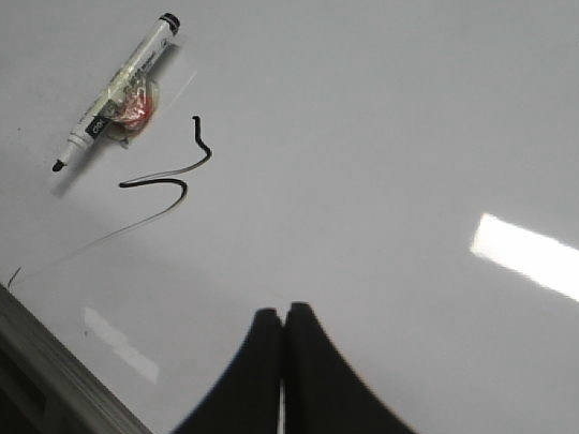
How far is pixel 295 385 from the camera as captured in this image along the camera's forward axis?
0.088 meters

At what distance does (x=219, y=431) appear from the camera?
0.070 meters

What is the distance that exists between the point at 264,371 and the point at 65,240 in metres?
0.277

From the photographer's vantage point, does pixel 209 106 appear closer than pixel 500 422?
No

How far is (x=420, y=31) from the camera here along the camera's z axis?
34.2 centimetres

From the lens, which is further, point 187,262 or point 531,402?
point 187,262

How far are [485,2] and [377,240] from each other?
0.182 m

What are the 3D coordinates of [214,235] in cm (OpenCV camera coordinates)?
(-4.3, 1.1, 30.5)

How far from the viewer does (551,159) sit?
27.8 centimetres

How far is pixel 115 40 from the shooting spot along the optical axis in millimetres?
411

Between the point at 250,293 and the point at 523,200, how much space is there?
0.491 feet

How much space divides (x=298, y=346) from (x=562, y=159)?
23.6 centimetres

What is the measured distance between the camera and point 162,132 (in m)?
0.353

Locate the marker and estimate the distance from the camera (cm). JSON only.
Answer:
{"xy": [116, 91], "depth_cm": 35.0}

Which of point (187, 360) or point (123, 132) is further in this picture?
point (123, 132)

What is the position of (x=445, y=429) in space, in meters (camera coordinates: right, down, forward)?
(0.067, 0.091, 0.231)

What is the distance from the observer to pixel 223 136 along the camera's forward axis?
1.111ft

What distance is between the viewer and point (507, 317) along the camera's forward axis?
0.808 feet
